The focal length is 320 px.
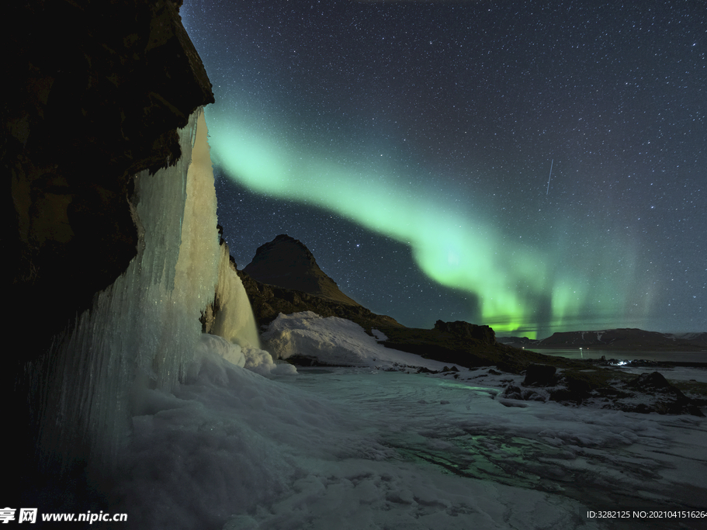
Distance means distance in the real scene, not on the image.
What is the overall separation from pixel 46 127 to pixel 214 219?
17.1 feet

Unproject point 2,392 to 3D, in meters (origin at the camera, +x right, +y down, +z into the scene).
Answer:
(-3.61, 1.32, 3.36)

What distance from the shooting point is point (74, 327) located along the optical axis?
11.8ft

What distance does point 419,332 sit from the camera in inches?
1076

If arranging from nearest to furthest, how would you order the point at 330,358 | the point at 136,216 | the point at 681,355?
the point at 136,216, the point at 330,358, the point at 681,355

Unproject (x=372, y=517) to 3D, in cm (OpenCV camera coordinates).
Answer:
(17, 227, 283)

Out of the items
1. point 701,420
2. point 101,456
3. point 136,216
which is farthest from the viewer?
point 701,420

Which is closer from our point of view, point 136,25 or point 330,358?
point 136,25

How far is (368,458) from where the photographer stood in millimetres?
4256

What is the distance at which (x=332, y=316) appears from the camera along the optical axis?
25609mm

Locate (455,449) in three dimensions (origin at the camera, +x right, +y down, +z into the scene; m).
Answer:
(1.58, 2.83, 4.80)

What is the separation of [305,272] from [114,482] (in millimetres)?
71454

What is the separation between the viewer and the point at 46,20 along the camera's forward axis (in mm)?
2702

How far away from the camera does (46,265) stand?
3183 mm

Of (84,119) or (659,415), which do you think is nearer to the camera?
(84,119)

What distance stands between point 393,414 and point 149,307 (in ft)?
16.9

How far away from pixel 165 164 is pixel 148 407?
296 centimetres

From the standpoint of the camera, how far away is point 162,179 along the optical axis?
13.8 ft

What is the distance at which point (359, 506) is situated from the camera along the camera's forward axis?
3.04 m

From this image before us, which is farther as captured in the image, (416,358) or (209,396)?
(416,358)

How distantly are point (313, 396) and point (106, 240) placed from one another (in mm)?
4771

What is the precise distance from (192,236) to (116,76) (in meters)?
4.77

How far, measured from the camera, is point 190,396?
4.48 m
